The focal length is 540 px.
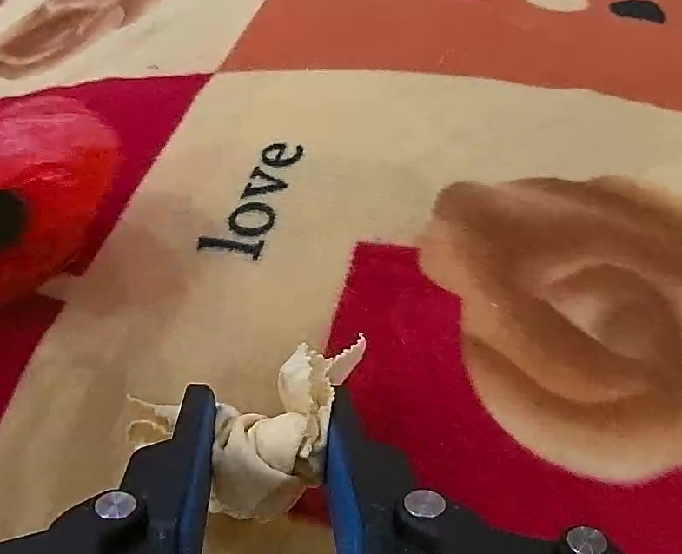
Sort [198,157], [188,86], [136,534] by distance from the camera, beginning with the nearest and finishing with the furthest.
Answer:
[136,534] → [198,157] → [188,86]

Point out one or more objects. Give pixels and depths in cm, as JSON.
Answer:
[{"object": "crumpled cream paper scrap", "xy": [277, 449], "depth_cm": 10.2}]

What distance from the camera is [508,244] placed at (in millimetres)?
170

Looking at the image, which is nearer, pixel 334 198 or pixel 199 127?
pixel 334 198

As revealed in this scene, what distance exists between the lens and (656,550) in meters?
0.111

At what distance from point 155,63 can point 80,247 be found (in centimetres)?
13.6

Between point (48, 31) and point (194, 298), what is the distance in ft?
0.953

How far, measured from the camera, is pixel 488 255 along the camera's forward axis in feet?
0.554

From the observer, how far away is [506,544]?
0.074m

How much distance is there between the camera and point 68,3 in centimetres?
34.4

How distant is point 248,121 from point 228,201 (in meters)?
0.047

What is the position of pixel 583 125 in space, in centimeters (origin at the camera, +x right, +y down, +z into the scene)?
(10.1, -6.0, 19.7)

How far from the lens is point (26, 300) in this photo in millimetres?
182

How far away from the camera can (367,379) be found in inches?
5.96

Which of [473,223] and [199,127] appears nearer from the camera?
[473,223]

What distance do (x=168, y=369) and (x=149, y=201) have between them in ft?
0.256

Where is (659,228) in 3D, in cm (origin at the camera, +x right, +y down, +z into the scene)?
(11.4, -1.6, 16.6)

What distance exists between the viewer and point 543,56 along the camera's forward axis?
225 mm
